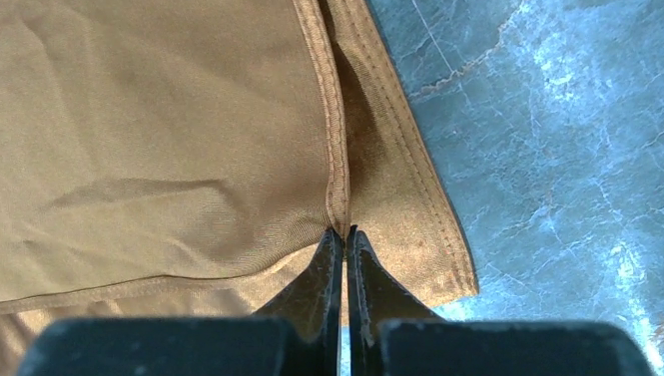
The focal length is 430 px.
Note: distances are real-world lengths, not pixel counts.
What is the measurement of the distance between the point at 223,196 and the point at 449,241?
0.092 m

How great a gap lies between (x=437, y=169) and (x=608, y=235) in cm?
6.5

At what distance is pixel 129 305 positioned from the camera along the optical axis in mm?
228

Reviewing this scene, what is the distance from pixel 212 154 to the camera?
0.558 feet

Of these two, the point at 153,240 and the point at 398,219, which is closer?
the point at 398,219

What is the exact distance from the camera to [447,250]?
0.544 feet

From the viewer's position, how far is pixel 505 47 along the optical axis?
0.128 m

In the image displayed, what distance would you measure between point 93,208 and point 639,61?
8.51 inches

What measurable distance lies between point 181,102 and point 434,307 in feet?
0.429

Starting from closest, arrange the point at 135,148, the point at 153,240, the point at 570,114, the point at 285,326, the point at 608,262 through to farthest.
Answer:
the point at 285,326, the point at 570,114, the point at 608,262, the point at 135,148, the point at 153,240

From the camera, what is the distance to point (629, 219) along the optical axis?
0.143m

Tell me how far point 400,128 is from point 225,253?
9.9 cm

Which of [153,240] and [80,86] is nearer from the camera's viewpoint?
[80,86]

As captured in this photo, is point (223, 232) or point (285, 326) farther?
point (223, 232)

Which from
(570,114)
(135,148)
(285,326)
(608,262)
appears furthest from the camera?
(135,148)

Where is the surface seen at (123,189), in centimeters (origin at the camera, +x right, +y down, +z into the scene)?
(-8.9, 0.1, 18.8)

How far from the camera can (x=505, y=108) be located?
0.445 ft

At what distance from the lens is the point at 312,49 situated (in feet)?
0.464

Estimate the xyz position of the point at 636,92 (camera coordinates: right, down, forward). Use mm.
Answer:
(91, -29, 124)

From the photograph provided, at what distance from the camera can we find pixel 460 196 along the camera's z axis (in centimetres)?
15.4

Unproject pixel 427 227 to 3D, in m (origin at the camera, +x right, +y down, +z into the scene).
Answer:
(0.037, 0.015, 0.163)

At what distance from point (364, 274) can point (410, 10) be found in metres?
0.081

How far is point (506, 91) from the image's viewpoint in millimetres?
133
